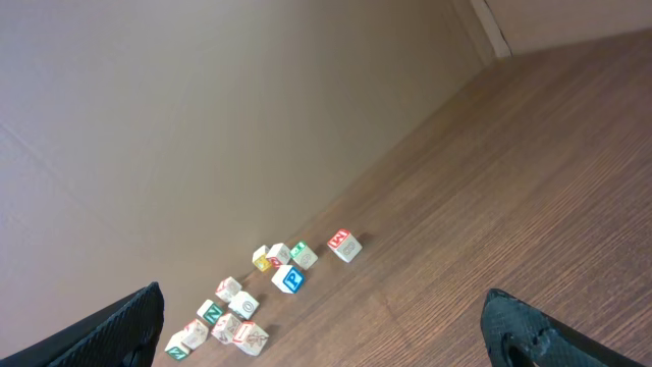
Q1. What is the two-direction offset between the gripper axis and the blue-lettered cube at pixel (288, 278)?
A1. left: 5 cm, then down: 26 cm

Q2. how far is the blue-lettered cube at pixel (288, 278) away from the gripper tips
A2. ~41 cm

